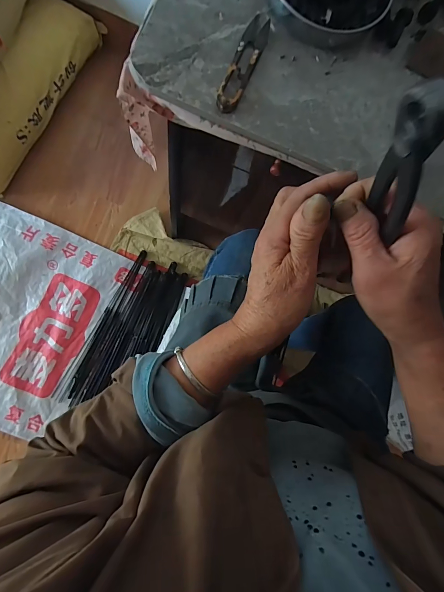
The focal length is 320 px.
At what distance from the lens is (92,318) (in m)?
1.027

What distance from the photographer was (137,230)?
1048 mm

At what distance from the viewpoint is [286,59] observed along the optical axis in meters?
0.341

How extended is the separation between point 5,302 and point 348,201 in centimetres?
109.4

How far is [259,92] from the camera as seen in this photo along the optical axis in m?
0.334

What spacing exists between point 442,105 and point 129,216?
1.049 metres

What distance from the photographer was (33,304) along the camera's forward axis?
1.008 m

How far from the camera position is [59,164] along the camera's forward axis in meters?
1.061

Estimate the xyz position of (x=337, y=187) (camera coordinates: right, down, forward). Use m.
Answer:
(0.085, -0.081, 0.234)

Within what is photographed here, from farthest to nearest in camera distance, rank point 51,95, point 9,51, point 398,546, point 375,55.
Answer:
point 51,95
point 9,51
point 375,55
point 398,546

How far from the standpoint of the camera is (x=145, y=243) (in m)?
1.065

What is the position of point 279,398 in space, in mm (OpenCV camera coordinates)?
(75, 134, 410)

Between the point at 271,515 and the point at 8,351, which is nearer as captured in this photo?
the point at 271,515

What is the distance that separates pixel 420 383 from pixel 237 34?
384 mm

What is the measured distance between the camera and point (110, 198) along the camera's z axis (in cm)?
107.4

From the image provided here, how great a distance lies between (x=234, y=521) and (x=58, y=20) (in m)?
1.343

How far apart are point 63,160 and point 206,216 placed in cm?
51.5

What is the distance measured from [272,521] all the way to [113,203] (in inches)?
42.20

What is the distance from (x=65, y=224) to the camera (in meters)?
1.045

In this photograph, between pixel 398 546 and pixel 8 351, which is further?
pixel 8 351

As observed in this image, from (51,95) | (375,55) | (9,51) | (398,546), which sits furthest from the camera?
(51,95)

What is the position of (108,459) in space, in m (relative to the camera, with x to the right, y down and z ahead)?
(-0.086, 0.124, 0.239)

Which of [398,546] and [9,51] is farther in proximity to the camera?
[9,51]
